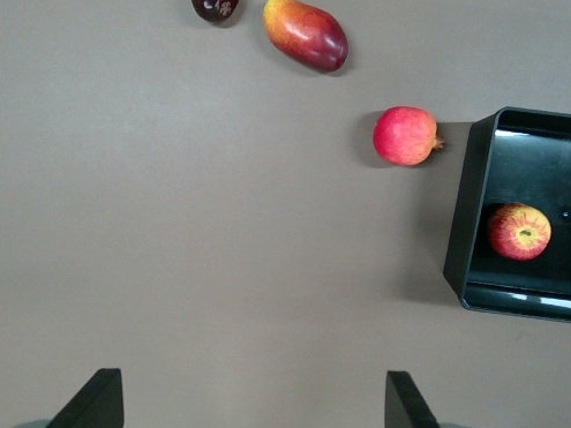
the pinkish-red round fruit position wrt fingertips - 6.4 inches right, 5.5 inches up, 15.5 inches forward.
